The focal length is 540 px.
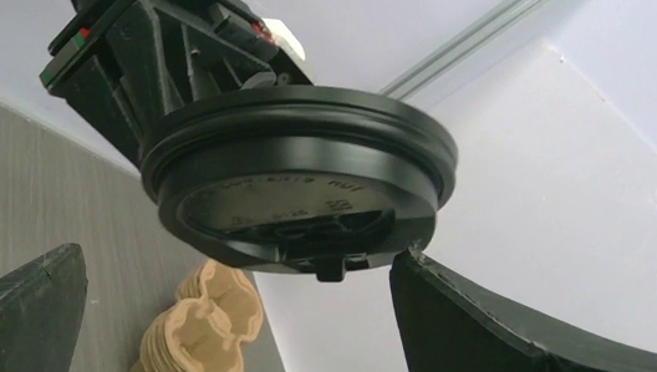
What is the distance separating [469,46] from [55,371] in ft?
2.89

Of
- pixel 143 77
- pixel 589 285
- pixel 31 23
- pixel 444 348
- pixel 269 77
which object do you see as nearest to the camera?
pixel 444 348

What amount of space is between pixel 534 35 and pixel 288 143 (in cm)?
86.4

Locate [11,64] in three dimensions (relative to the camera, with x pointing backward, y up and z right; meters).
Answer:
(-0.644, 0.159, -0.409)

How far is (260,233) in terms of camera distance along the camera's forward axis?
0.528 ft

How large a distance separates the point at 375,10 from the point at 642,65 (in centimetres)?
37.1

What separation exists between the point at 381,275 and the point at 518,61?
15.59 inches

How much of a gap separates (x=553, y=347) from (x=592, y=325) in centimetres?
70.2

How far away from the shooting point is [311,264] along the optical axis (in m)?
0.17

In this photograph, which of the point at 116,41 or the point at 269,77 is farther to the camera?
the point at 269,77

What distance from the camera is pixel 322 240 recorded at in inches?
6.52

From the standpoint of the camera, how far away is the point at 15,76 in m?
0.66

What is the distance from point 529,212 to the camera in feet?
2.60

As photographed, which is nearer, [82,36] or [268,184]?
[268,184]

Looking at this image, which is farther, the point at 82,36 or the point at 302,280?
the point at 302,280

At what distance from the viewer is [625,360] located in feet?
0.26

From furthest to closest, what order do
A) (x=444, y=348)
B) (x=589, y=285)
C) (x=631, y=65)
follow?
(x=631, y=65) → (x=589, y=285) → (x=444, y=348)

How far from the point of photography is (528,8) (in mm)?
888

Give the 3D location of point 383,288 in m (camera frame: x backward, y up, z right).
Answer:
(-0.839, -0.156, 0.080)

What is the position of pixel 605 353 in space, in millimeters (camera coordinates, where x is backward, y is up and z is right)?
(-84, -24, 40)

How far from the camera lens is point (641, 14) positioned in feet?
2.74

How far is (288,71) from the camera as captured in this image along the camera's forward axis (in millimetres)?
305

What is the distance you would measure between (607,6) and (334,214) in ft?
2.83
